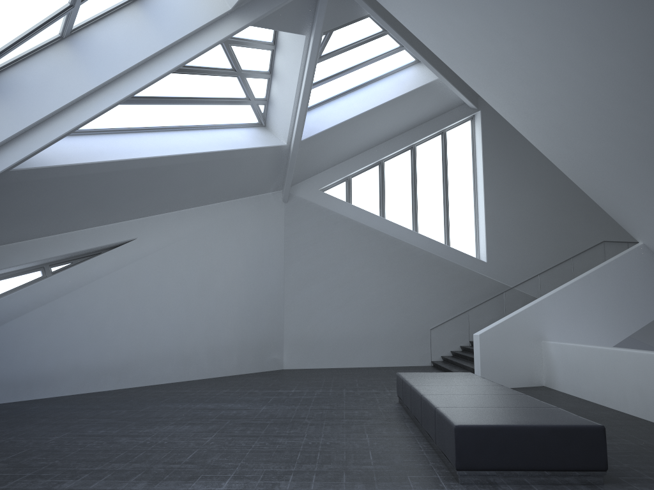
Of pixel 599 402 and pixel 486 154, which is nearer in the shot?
pixel 599 402

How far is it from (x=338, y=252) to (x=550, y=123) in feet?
29.2

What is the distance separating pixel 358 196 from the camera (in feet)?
67.8

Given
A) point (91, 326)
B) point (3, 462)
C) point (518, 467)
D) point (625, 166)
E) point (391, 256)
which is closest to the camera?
point (518, 467)

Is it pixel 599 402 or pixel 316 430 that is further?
pixel 599 402

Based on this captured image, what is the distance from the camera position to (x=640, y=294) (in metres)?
15.4

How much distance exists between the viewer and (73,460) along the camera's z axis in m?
6.58

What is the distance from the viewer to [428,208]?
21.3 m

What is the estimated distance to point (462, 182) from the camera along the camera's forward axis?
2180 cm

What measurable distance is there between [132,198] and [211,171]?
2.48 meters

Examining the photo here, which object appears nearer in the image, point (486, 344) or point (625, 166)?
point (625, 166)

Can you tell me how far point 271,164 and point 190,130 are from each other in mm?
3103

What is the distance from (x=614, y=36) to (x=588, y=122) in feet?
11.4

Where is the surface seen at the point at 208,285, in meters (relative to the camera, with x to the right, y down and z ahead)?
(-3.35, 1.15, 16.02)

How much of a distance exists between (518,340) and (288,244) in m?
8.42

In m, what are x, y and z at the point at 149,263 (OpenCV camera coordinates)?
(-4.50, 0.46, 14.33)

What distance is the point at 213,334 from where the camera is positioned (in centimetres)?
1605

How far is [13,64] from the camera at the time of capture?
995 centimetres

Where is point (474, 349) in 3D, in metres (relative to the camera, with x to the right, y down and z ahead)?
(3.48, 2.46, 13.32)

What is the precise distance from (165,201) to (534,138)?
31.5ft

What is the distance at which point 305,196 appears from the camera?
19524mm

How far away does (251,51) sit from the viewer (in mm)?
15077

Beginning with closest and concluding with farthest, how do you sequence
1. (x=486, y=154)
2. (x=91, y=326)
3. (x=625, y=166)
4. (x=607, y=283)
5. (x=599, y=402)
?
(x=599, y=402)
(x=625, y=166)
(x=91, y=326)
(x=607, y=283)
(x=486, y=154)
